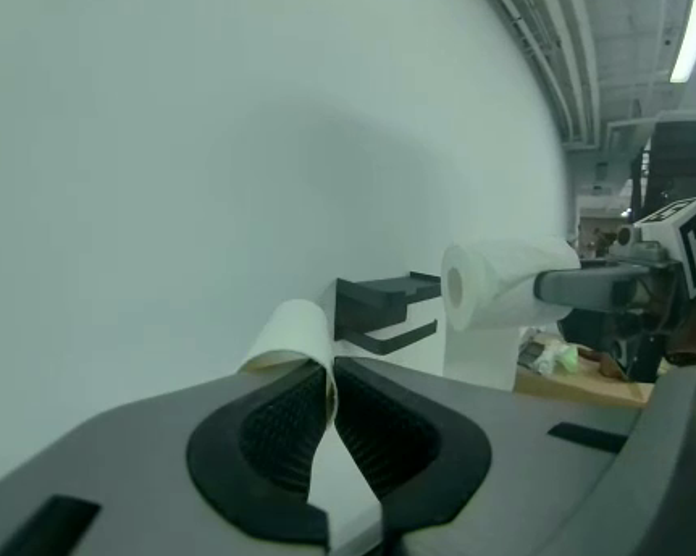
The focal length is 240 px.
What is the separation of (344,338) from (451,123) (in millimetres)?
542

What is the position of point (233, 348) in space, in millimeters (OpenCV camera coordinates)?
(-134, 87, 270)

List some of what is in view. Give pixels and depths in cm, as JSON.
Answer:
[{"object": "holder", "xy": [386, 306], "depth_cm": 29.4}]

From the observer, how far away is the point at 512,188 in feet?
2.782

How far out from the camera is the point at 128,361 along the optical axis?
197 mm

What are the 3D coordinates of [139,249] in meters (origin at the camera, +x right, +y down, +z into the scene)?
(-0.204, -0.023, 0.190)

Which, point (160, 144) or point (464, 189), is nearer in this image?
point (160, 144)

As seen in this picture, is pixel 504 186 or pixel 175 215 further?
pixel 504 186

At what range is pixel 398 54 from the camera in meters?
0.363

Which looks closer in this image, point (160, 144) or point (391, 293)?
point (160, 144)

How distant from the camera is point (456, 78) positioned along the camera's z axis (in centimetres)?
50.8

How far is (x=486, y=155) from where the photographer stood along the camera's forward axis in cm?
65.1

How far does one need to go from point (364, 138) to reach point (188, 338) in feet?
1.198

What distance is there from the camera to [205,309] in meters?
0.243

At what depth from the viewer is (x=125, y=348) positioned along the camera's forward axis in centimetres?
19.3

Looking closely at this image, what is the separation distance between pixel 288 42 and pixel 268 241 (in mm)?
278

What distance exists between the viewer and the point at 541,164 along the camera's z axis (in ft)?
4.243

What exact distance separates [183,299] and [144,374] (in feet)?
0.318
